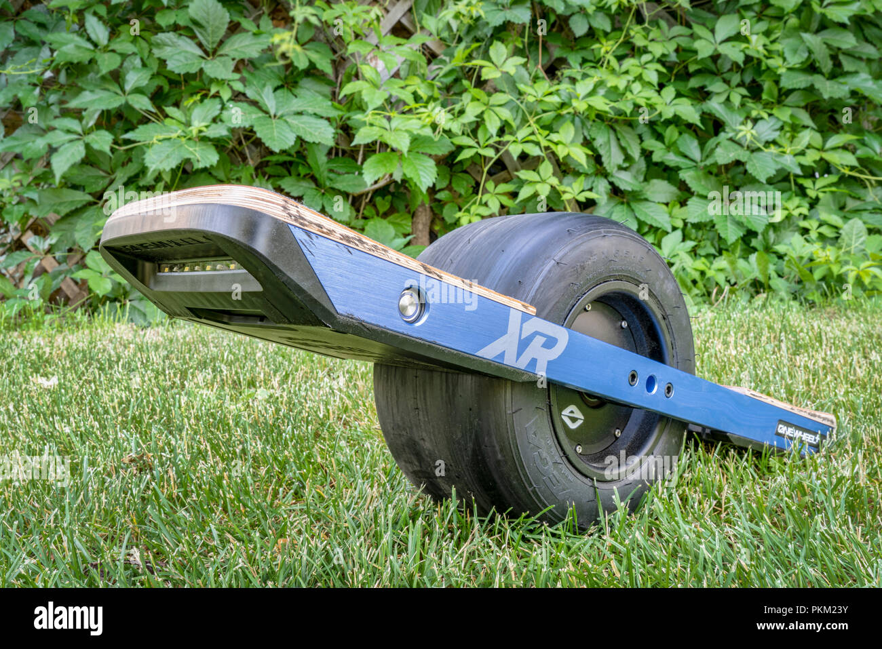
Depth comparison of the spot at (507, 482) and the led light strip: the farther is the spot at (507, 482).
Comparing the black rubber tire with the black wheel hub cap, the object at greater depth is the black wheel hub cap.
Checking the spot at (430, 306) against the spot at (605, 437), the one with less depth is the spot at (430, 306).
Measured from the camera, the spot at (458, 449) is 77.4 cm away.
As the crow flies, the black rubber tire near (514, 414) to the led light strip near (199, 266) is 27.5 cm.
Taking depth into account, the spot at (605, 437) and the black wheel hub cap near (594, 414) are 3.2 cm apart.
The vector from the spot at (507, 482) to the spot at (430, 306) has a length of 17.8 cm.
